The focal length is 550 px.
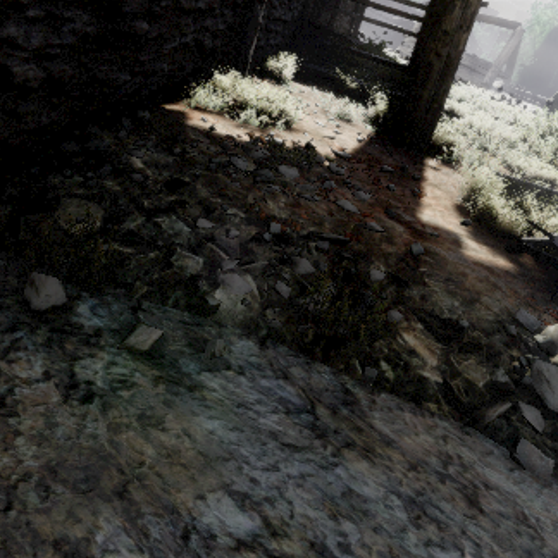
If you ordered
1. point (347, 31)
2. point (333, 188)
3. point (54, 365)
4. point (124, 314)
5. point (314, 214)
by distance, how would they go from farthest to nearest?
point (347, 31), point (333, 188), point (314, 214), point (124, 314), point (54, 365)

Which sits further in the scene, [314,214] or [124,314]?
[314,214]

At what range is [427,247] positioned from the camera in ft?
11.4

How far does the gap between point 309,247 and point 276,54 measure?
4.85 m

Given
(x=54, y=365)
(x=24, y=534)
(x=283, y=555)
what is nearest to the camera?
(x=24, y=534)

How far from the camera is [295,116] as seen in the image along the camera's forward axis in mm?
4880

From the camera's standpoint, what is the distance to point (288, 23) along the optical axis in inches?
282

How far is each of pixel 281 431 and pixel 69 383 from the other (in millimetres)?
746

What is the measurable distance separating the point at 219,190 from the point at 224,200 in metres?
0.08

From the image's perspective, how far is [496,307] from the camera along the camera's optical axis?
3157mm

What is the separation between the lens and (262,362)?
2411mm

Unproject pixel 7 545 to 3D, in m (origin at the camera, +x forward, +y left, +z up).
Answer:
(1.40, 0.62, -0.58)

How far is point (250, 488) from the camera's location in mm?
1810

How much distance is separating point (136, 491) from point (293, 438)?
62cm

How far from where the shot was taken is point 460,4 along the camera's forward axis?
505cm

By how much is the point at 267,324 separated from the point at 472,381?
100 cm

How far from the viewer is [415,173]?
4917 millimetres

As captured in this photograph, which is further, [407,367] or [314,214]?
[314,214]

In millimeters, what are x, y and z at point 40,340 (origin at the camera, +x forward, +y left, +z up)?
(2098, 870, -201)

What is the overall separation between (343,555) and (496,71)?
26.6m

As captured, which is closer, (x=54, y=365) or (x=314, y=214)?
(x=54, y=365)

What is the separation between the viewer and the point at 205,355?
2.26 m

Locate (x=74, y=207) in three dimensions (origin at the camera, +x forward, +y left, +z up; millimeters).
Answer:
(2795, 1039, 382)
